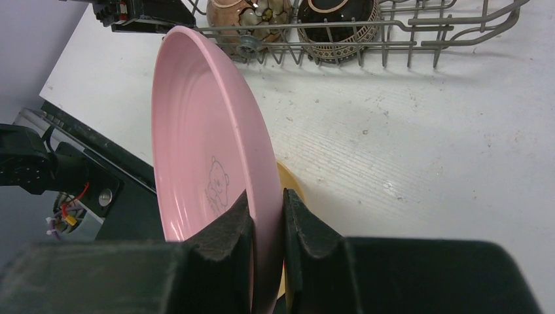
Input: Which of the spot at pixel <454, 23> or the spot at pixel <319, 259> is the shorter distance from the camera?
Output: The spot at pixel <319, 259>.
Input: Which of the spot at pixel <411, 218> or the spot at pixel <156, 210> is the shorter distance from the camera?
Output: The spot at pixel <411, 218>.
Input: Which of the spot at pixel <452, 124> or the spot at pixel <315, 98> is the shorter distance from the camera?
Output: The spot at pixel <452, 124>.
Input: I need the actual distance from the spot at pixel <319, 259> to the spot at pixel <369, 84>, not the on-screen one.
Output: 36.1cm.
